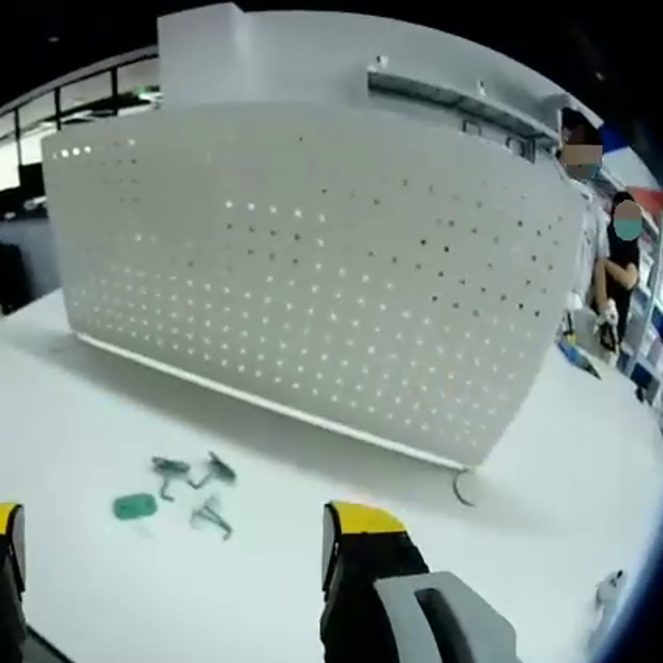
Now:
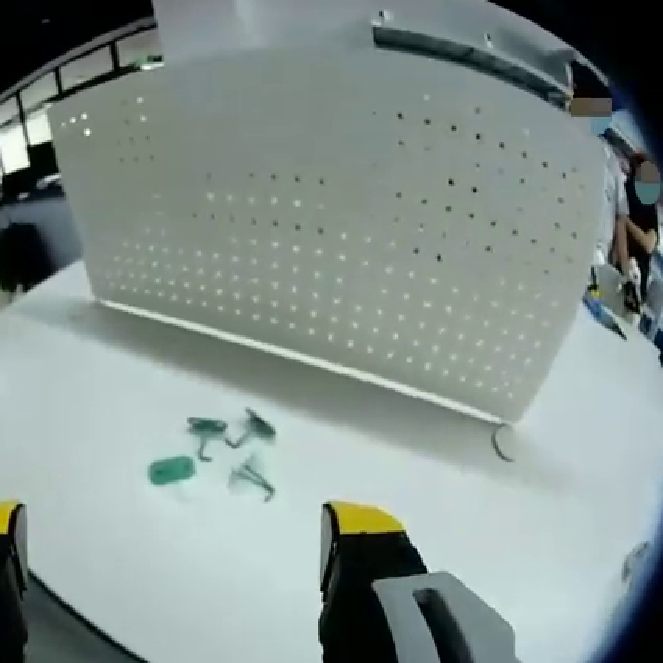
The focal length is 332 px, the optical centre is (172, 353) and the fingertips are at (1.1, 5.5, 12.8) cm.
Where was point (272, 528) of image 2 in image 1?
[232, 566]
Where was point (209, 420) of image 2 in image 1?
[173, 461]
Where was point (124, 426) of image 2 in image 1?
[90, 461]
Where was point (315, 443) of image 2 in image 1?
[273, 486]
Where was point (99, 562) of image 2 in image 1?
[63, 590]
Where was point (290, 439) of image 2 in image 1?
[250, 481]
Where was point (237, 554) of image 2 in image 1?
[196, 589]
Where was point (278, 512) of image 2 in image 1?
[237, 551]
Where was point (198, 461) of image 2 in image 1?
[160, 500]
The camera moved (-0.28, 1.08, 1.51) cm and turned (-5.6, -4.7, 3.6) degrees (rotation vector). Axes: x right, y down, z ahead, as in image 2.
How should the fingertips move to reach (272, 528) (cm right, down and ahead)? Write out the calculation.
Match in image 1: (232, 566)
Lens distortion: too large to triangulate
Estimated depth ≈ 25.2 cm
Right of the camera ≈ 8.7 cm
Down from the camera ≈ 15.3 cm
Offset = (right, down, depth) - fingertips = (8.7, 15.3, 25.2) - (1.1, 5.5, 12.8) = (7.6, 9.8, 12.4) cm
If I closed now, would that point be between the fingertips? no
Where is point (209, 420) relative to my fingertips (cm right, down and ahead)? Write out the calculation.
Match in image 1: (173, 461)
Lens distortion: small
With the camera's turn undone = (173, 461) rotated by (5.6, 4.7, -3.6) degrees = (206, 425)
Disparity in y = 425 - 420 = 5 px, too small to triangulate
Estimated depth ≈ 33.9 cm
Right of the camera ≈ 3.8 cm
Down from the camera ≈ 7.0 cm
Offset = (right, down, depth) - fingertips = (3.8, 7.0, 33.9) - (1.1, 5.5, 12.8) = (2.7, 1.5, 21.1) cm
If I closed now, would that point be between the fingertips? no
